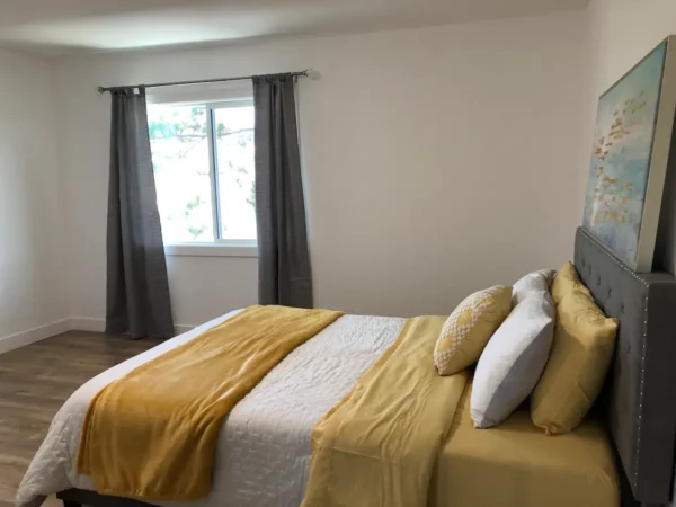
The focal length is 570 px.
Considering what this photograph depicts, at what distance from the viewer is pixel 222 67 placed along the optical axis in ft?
14.4

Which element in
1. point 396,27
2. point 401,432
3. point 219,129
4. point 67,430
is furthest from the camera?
point 219,129

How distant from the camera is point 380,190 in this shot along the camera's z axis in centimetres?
417

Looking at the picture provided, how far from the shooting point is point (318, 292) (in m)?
4.42

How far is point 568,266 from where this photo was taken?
2.64 m

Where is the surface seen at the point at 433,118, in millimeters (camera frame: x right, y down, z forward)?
(672, -951, 3998)

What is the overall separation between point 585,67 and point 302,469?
300 cm

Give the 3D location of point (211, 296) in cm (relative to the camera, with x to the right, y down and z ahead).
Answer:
(-106, 36, 474)

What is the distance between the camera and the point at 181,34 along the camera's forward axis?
3.98 m

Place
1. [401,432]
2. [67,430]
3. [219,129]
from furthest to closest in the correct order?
[219,129] → [67,430] → [401,432]

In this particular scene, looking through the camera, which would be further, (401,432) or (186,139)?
(186,139)

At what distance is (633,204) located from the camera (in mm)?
1728

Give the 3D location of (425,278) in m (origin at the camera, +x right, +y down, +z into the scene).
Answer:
(0.64, 0.19, 4.15)

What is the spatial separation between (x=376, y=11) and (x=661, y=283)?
8.90 feet

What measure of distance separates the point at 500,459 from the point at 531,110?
9.17ft

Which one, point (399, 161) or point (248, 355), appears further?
point (399, 161)

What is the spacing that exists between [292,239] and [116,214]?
1.54 metres

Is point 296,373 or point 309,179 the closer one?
point 296,373

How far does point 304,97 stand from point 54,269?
2.74 m

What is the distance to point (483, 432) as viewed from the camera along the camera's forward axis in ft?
5.78

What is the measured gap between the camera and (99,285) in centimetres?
503

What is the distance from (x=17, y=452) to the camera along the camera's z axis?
2869mm

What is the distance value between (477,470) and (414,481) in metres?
0.19
